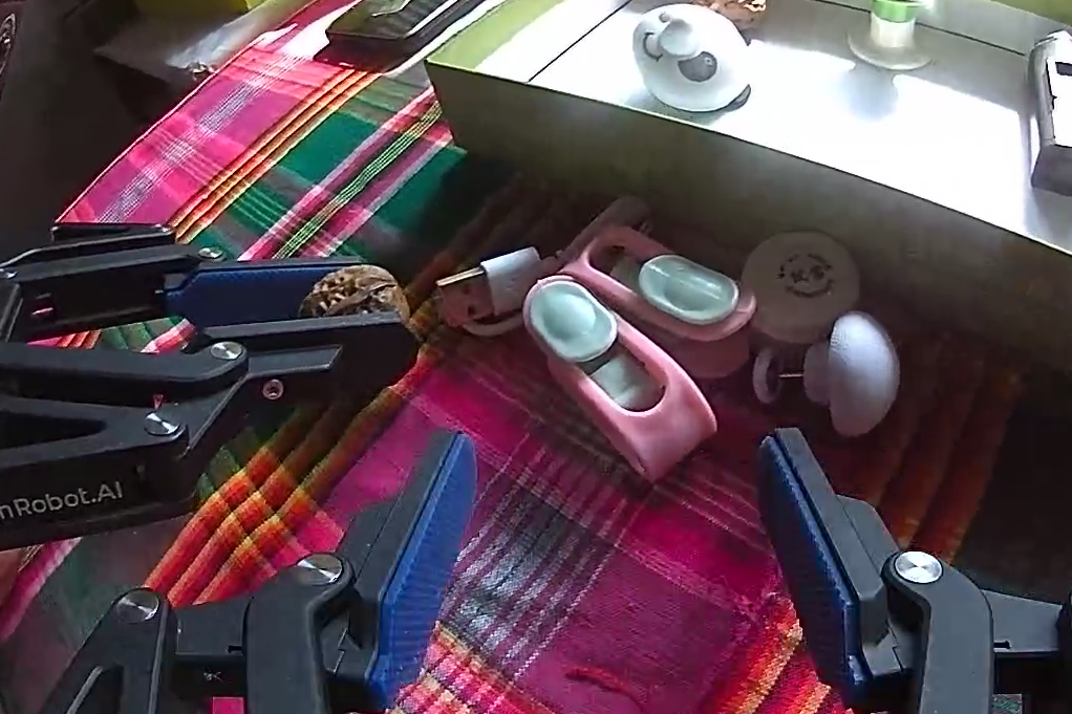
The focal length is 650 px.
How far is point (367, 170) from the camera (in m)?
0.227
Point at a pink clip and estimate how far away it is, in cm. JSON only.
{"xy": [710, 351], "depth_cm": 13.7}
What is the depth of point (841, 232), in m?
0.142
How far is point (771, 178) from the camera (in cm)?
14.4
